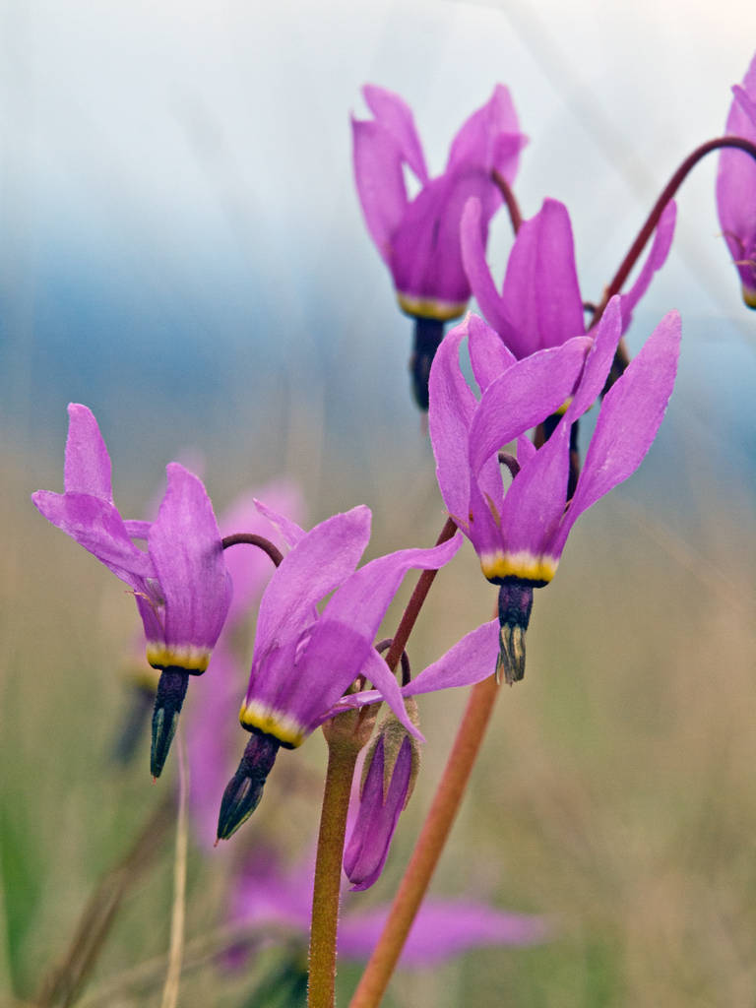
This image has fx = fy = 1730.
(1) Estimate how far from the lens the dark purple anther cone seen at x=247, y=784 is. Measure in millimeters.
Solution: 105 millimeters
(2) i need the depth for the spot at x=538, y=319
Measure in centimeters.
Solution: 12.5 centimeters
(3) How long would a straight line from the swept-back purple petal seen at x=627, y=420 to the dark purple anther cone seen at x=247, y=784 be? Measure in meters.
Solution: 0.032 meters
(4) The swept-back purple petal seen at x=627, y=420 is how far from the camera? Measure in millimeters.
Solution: 105 millimeters
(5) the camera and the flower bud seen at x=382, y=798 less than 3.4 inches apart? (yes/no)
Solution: no
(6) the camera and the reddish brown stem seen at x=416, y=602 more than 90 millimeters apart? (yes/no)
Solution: yes
